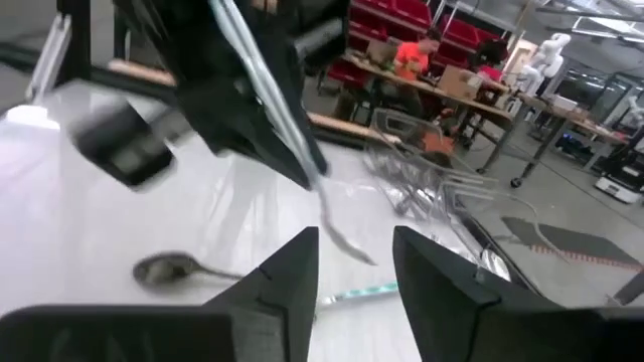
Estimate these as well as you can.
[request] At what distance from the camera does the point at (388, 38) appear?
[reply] Depth: 374.0 centimetres.
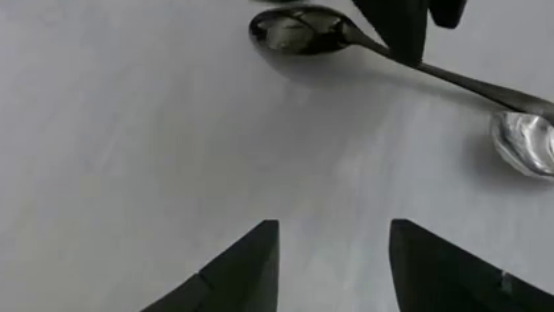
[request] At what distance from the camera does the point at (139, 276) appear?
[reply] Depth: 15.9 centimetres.
